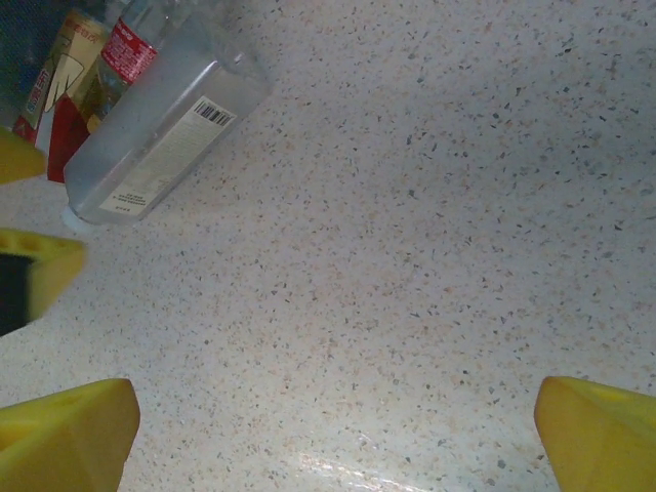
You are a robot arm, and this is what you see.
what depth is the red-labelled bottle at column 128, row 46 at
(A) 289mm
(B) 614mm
(A) 289mm

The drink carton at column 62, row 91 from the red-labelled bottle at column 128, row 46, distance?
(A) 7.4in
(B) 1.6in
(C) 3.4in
(C) 3.4in

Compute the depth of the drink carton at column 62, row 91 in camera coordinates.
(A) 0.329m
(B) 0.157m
(A) 0.329m

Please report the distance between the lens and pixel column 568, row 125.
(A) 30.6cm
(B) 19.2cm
(B) 19.2cm

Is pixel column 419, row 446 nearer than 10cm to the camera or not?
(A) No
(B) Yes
(A) No

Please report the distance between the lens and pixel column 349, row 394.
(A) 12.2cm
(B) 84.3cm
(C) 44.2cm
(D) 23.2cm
(D) 23.2cm

